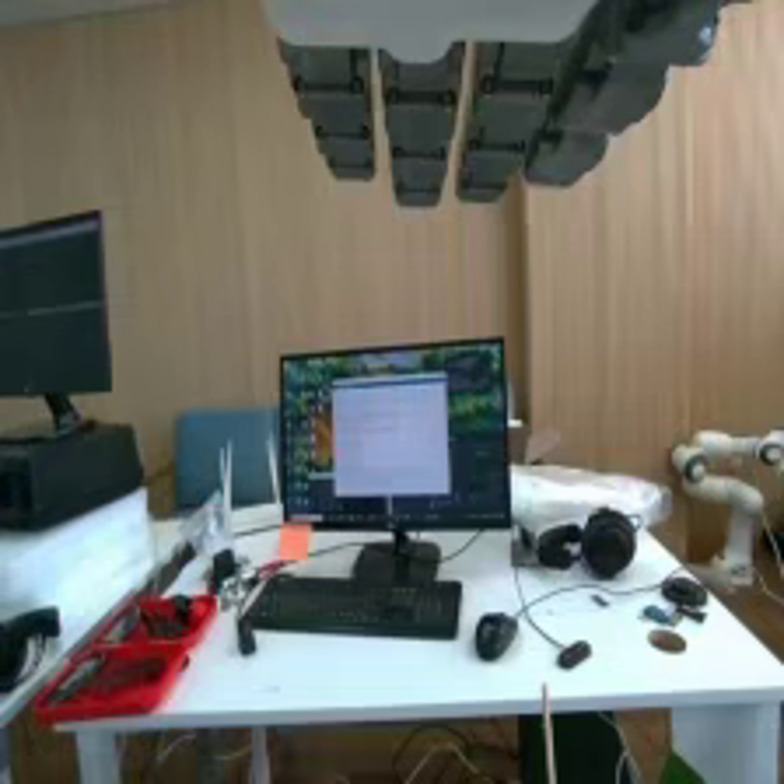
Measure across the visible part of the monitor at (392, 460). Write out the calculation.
Real size ~ 52.9 cm
Edges: (286, 466), (506, 455)
Apparent size = sqrt((506 - 286)**2 + (466 - 455)**2) = 220 px
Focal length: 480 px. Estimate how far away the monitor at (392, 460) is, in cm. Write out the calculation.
Depth = focal length * real size / apparent size = 480 * 52.9 / 220 = 115.4 cm
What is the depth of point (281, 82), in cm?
270.6
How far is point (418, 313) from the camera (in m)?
2.755
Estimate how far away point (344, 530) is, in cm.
114.9
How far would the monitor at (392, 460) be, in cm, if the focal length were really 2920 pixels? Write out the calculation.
Depth = focal length * real size / apparent size = 2920 * 52.9 / 220 = 702.1 cm
